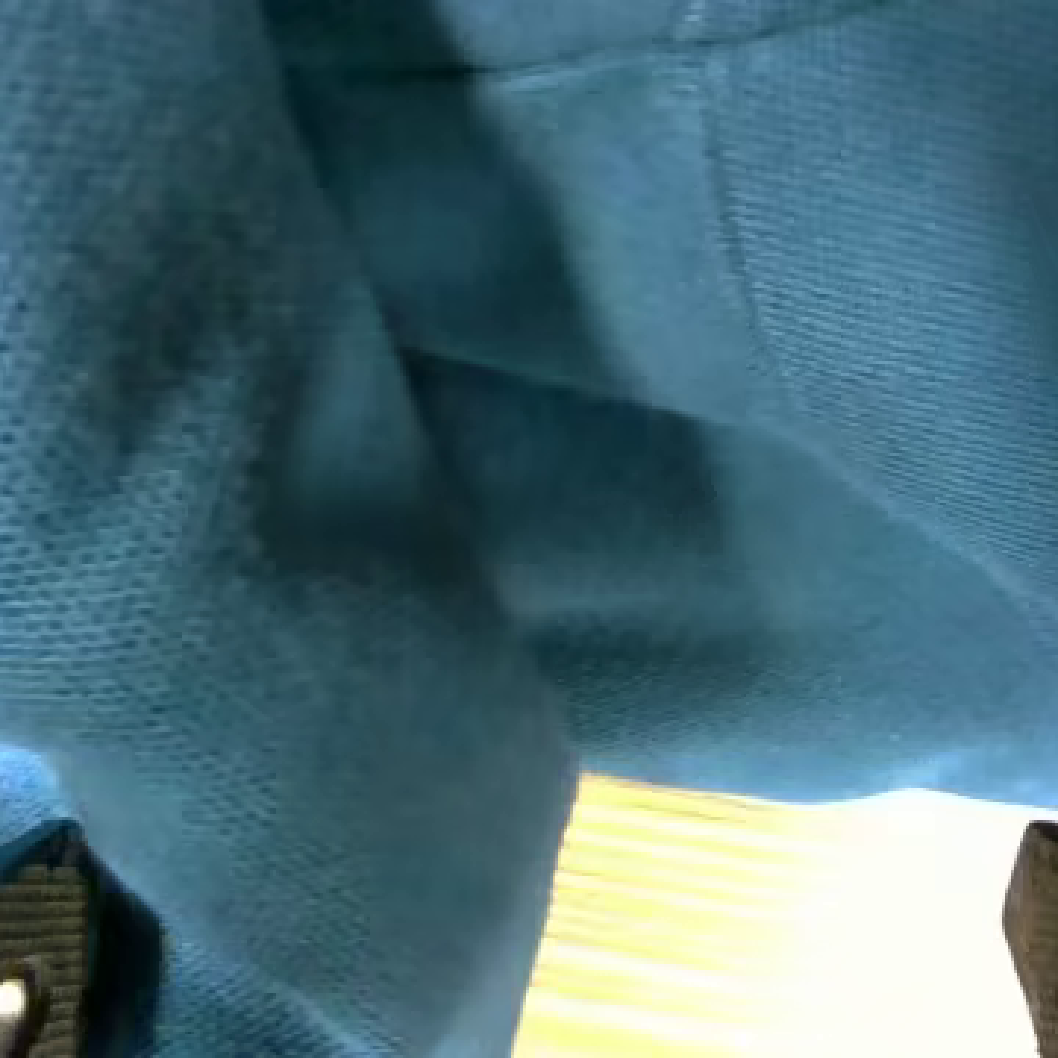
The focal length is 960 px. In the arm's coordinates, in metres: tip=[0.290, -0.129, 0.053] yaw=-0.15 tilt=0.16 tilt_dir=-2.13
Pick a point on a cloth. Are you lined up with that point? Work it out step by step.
Cloth: at (542, 480)
Spot straight below the gripper: (578, 567)
Offset right in the image ≈ -0.006 m
Offset up in the image ≈ 0.012 m
Image right, in the arm's axes = (cos(yaw), sin(yaw)) = (cos(-0.15), sin(-0.15)) = (0.989, -0.149)
Image up, in the arm's axes = (-sin(yaw), cos(yaw)) = (0.149, 0.989)
Move = offset right × image right + offset up × image up = -0.006 × (0.989, -0.149) + 0.012 × (0.149, 0.989) = (-0.004, 0.013) m
Goal = tip + move = (0.290, -0.129) + (-0.004, 0.013) = (0.286, -0.116) m
Distance to move = √((-0.004)² + 0.013²) = 0.014 m
Lined up (within 0.02 m)? 0.014 < 0.02, so yes
